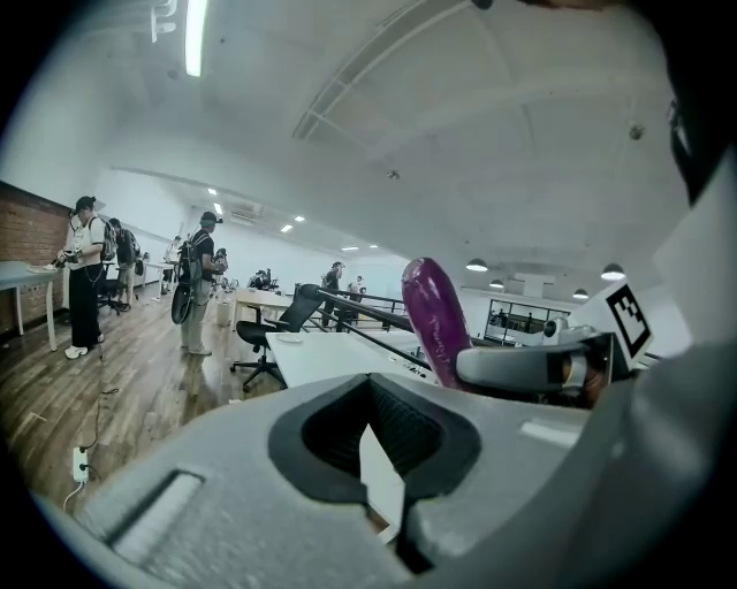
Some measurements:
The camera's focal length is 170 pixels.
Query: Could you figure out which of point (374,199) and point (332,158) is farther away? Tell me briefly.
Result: Of point (374,199) and point (332,158), the one sitting further away is point (374,199).
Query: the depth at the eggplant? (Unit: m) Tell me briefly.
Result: In this image, the depth of the eggplant is roughly 0.13 m.
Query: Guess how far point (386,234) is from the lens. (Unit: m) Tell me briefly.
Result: Point (386,234) appears at a camera distance of 3.81 m.
